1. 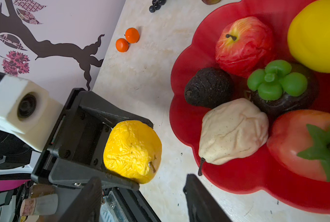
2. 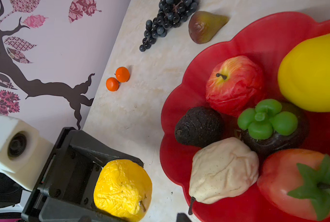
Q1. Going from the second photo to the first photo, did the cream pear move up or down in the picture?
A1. Up.

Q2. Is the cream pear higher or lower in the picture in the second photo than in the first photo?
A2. Lower.

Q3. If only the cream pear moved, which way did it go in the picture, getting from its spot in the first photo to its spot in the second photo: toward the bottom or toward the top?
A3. Toward the bottom.

